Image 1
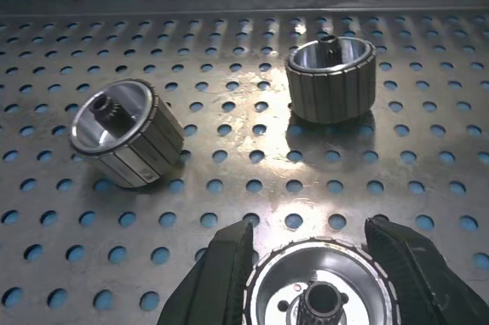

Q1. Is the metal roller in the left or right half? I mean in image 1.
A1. left

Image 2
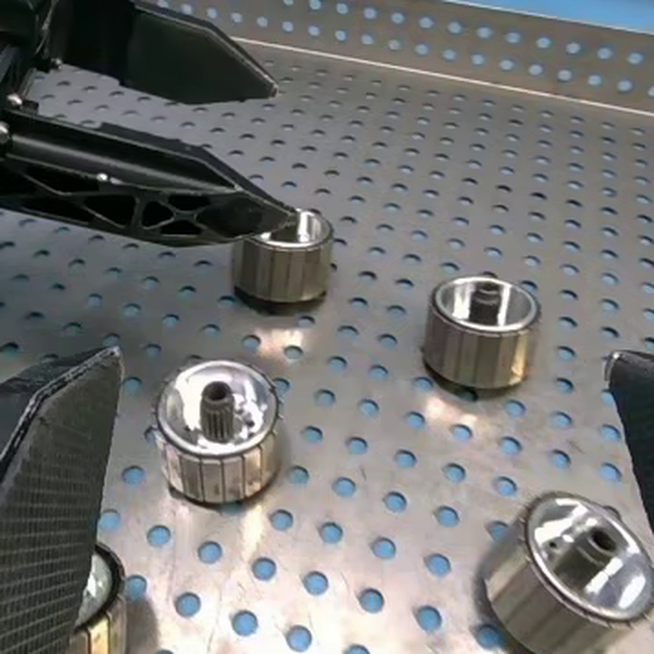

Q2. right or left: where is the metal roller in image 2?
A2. right

